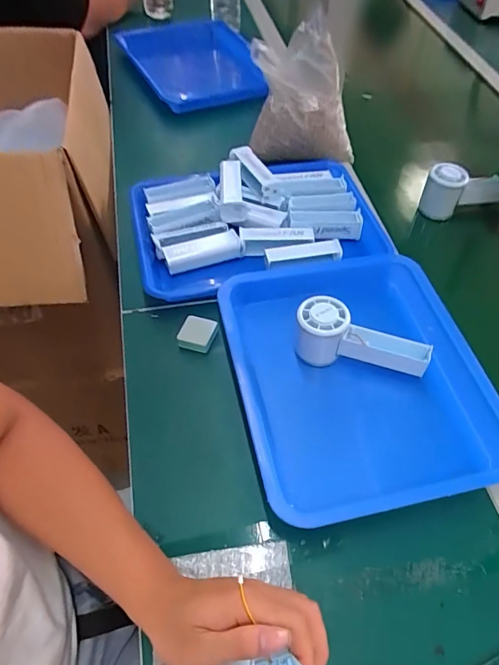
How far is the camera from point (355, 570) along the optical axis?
329 millimetres

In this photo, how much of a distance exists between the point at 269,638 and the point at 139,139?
3.630 ft

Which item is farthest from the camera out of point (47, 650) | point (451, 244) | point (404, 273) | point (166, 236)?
point (451, 244)

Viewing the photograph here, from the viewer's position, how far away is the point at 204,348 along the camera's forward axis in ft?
1.664

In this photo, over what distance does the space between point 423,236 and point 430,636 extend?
627mm

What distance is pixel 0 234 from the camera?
23.31 inches

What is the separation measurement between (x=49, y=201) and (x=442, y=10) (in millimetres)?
1487

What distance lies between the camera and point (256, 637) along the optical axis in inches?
9.08

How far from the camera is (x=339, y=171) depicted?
72.4 centimetres

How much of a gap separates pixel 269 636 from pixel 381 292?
1.443 ft

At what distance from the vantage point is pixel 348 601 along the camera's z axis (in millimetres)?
311

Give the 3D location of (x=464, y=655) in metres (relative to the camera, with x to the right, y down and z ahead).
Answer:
(0.178, 0.263, 0.273)

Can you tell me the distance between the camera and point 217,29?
1.155 meters

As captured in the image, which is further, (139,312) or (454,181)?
(454,181)

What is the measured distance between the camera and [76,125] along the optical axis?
82.8cm

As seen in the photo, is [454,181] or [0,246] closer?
[0,246]

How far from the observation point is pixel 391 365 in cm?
46.3

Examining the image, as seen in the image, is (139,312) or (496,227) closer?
(139,312)

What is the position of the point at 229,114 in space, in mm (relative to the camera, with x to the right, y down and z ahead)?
(-26, -397, 970)

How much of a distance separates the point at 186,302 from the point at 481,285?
52.7 cm

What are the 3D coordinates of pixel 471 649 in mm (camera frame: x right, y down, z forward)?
(184, 260, 276)

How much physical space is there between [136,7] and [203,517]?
1.329 metres

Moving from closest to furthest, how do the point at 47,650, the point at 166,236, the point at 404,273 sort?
1. the point at 47,650
2. the point at 404,273
3. the point at 166,236
